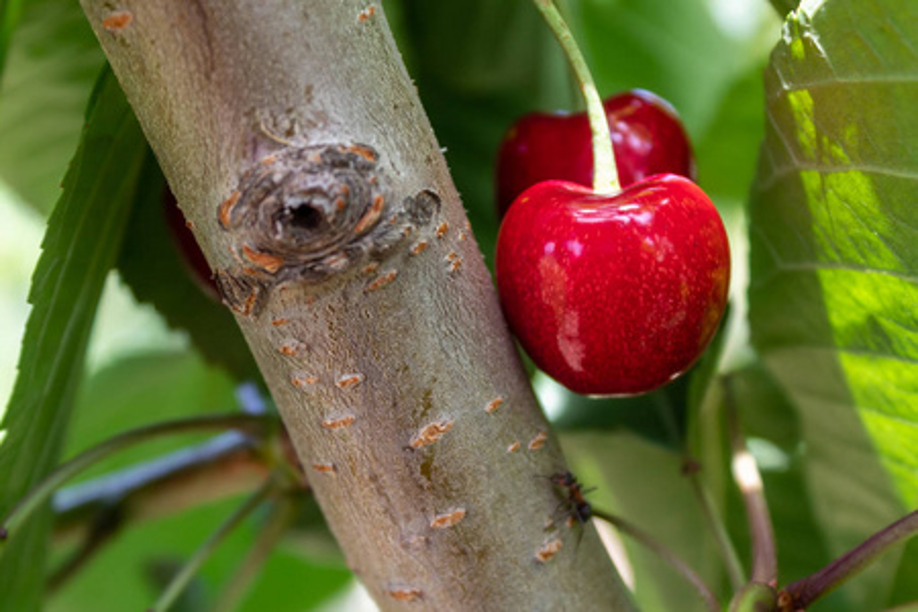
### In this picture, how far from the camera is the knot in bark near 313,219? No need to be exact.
16 cm

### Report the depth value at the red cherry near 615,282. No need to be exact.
18 cm

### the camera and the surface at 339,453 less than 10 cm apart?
no

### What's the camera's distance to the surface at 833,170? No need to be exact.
18 cm

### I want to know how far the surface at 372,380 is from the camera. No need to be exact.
17 cm

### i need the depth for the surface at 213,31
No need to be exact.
16 cm

